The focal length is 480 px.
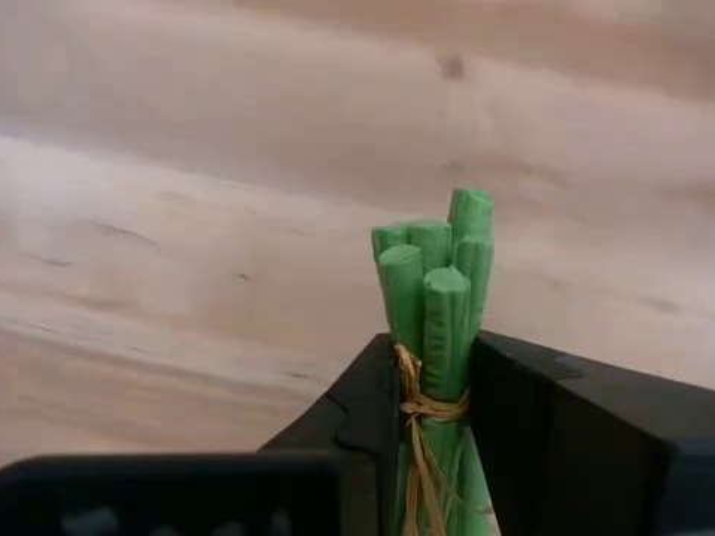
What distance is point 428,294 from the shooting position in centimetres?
8.7

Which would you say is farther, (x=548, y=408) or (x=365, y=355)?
(x=365, y=355)

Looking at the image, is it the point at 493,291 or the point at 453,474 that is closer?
the point at 453,474

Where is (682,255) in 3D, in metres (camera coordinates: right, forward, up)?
(0.087, 0.123, 0.003)

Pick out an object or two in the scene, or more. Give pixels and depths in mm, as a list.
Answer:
- green beans [435,291]: 86 mm

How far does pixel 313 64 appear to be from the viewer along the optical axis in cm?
12.5

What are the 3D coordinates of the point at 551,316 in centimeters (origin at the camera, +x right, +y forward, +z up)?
(5.4, 13.1, -1.3)

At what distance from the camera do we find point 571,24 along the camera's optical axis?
0.117 meters

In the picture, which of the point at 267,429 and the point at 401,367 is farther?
the point at 267,429

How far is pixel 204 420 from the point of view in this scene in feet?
0.485

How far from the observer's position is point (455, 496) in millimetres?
94

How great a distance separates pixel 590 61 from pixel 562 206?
3.7 centimetres

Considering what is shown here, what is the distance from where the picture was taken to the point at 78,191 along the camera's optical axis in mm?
138

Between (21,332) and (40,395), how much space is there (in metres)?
0.020

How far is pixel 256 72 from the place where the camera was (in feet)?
0.417

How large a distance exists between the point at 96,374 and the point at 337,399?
0.108 m

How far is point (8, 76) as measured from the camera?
13.4cm

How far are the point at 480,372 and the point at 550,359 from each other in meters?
0.014
